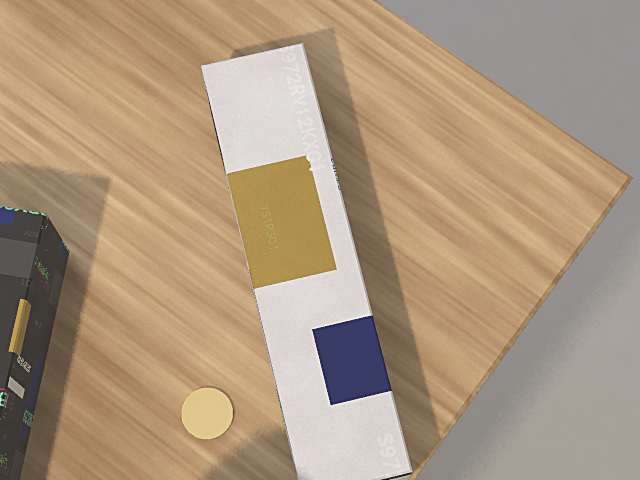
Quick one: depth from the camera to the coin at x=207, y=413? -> 62.8 centimeters
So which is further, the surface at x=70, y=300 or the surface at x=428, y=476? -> The surface at x=428, y=476
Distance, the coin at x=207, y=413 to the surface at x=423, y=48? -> 18.8 centimeters
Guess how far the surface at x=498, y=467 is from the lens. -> 141.2 centimeters
